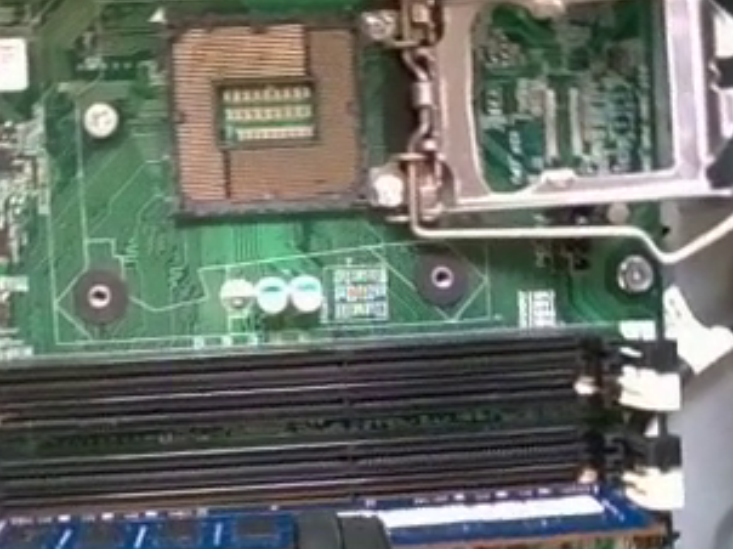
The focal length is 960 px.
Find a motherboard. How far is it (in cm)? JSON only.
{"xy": [103, 241], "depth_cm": 21.0}
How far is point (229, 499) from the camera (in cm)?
20.5
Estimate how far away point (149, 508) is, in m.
0.205
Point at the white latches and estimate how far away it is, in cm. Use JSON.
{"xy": [651, 489], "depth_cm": 19.7}
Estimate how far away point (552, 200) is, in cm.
19.4
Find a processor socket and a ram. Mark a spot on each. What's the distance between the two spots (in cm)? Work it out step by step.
Processor socket: pixel (270, 108), depth ≈ 20.9 cm
Ram: pixel (151, 538), depth ≈ 19.4 cm
Gap in the image plane ≈ 9.2 cm
Depth gap = 20.9 - 19.4 = 1.5 cm
Total distance = √(gap in the image plane² + depth gap²) = √(9.2² + 1.5²) = 9.3 cm
